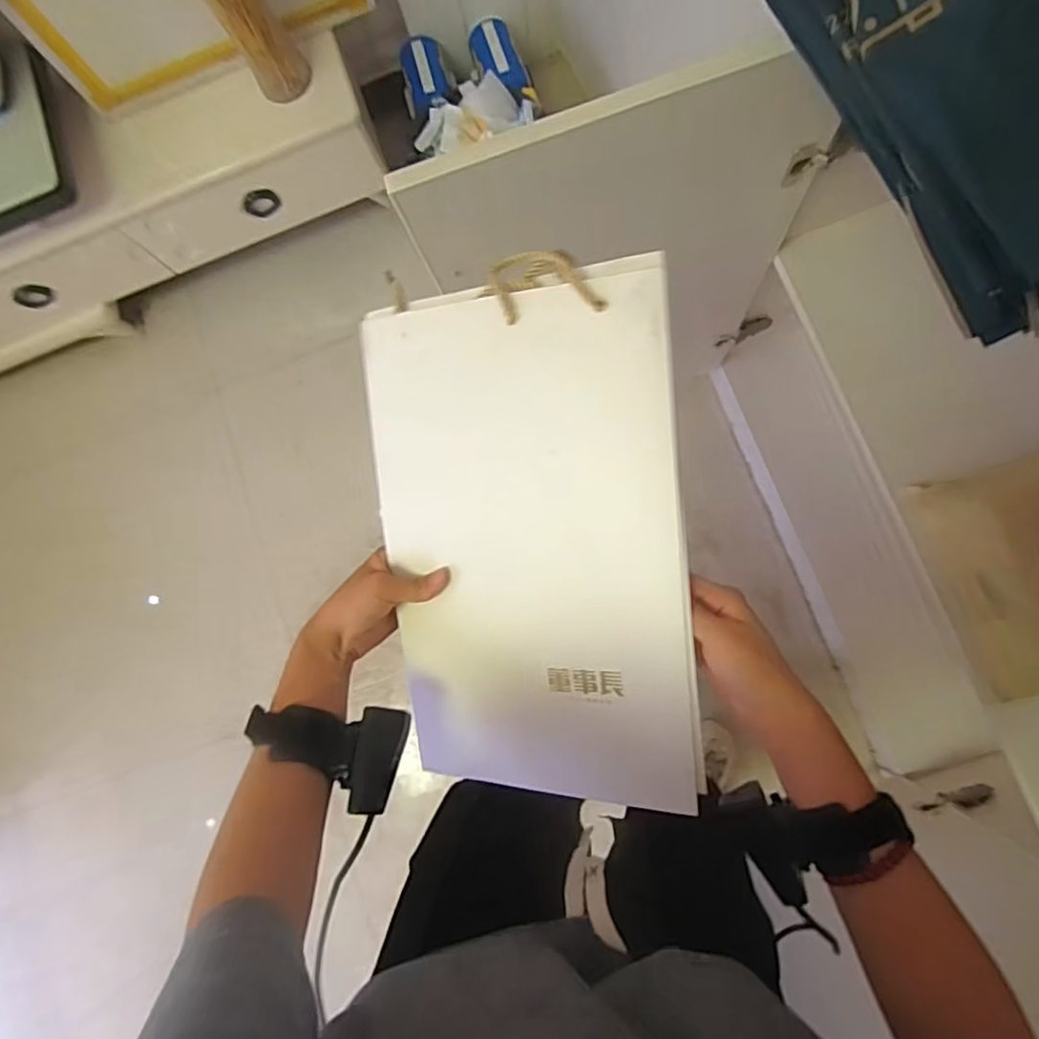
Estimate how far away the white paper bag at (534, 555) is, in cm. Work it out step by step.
Endpoints: (523, 261), (566, 797)
True size ~ 37.9 cm
Size in pixels = sqrt((566 - 523)**2 + (797 - 261)**2) = 538 px
Focal length ~ 610 px
Distance from the camera = focal length * true size / size in pixels = 610 * 37.9 / 538 = 43.0 cm
